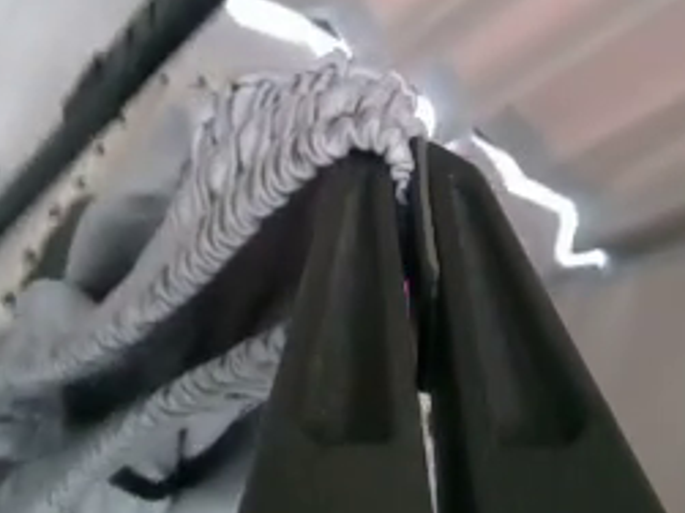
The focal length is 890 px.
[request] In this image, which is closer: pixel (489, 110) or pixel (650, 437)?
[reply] pixel (650, 437)
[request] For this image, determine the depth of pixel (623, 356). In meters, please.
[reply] About 1.34 metres.
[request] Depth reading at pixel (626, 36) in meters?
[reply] About 1.31 metres.
